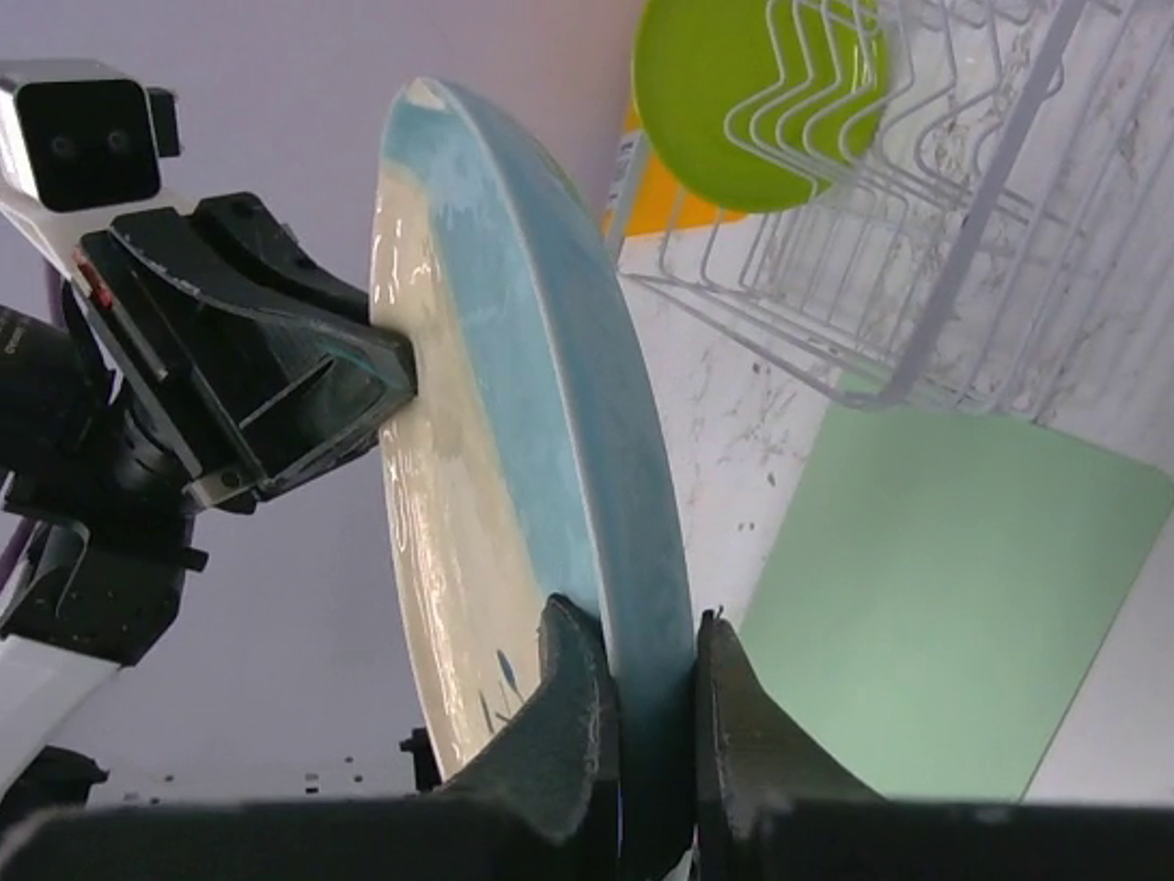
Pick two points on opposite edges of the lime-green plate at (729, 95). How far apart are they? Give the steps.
Physical size ≈ 14.9 cm
Opposite edges: (634, 105), (884, 105)
Size in the image = 884 - 634 = 250 px
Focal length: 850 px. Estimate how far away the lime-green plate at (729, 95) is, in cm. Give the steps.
Depth = focal length · physical size / size in the image = 850 · 14.9 / 250 = 50.7 cm
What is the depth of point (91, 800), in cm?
54.4
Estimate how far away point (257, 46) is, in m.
0.668
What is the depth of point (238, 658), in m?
0.817
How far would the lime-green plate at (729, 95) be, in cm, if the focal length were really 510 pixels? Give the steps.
Depth = focal length · physical size / size in the image = 510 · 14.9 / 250 = 30.4 cm
